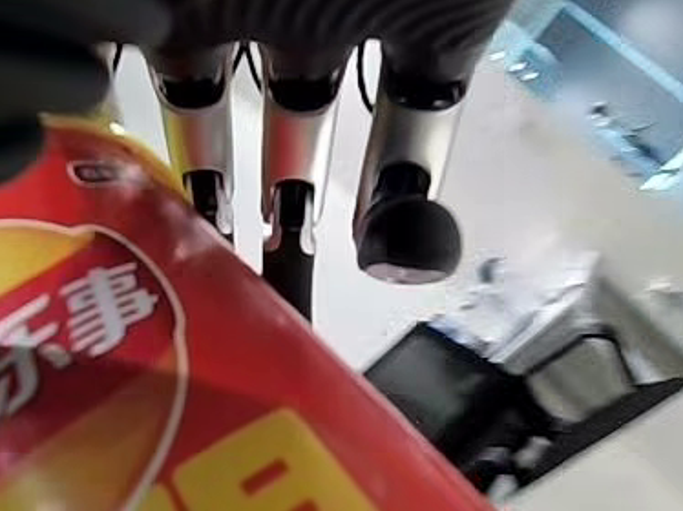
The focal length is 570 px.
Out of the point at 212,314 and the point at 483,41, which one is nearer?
the point at 212,314

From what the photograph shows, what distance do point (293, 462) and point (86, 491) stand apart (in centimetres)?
2.4

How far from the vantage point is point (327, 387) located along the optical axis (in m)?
0.07

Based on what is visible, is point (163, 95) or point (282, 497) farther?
point (163, 95)

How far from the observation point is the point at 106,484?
6.1cm

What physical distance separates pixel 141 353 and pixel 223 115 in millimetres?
83

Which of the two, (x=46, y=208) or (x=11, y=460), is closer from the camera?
(x=11, y=460)

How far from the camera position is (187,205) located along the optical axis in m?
0.10

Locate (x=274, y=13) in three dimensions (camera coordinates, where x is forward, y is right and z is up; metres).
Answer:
(0.083, -0.009, 0.032)

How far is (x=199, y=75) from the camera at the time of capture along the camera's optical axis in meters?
0.12

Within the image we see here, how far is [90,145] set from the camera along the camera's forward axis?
0.11 m

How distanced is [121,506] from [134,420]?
10mm

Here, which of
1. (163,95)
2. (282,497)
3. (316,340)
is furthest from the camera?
(163,95)

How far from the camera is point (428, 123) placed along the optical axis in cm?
11.9

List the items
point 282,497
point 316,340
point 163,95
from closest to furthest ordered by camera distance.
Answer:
point 282,497 → point 316,340 → point 163,95

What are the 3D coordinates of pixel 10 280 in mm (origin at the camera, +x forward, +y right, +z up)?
(80, -49, -3)

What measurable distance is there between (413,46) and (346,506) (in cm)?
7.1

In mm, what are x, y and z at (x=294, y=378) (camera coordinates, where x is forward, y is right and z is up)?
(73, -6, -16)

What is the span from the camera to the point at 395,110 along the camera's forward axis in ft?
0.39

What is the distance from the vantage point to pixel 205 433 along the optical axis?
0.215 ft

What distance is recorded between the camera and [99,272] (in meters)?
0.08

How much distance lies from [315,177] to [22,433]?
108 mm
